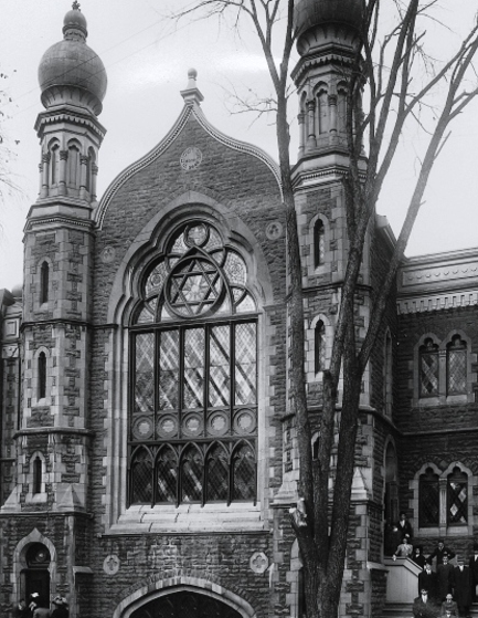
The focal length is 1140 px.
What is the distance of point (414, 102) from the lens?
56.6 feet

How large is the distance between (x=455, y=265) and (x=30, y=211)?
11066mm

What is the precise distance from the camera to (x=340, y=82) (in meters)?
26.5

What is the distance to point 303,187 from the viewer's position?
1037 inches

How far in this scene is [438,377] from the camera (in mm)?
28332

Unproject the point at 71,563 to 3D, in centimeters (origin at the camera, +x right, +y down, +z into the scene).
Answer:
(-402, 608, 2729)

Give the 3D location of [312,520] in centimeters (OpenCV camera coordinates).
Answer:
(115, 327, 1757)

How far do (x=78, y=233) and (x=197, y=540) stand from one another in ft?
27.7

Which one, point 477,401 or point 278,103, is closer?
point 278,103

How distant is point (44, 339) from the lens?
1134 inches

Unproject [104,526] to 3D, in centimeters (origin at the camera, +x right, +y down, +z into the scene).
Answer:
(-331, 535, 2801)

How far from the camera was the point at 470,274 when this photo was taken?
28.4 m

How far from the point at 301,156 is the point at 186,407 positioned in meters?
6.81

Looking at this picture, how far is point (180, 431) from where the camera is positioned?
28.1m

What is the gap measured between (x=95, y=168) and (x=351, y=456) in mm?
15523

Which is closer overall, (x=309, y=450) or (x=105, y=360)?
(x=309, y=450)

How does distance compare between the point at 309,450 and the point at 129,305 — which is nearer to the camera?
the point at 309,450

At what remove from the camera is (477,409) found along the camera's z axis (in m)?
27.5

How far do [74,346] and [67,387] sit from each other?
1.05 meters

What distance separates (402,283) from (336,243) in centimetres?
426

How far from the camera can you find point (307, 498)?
1755cm
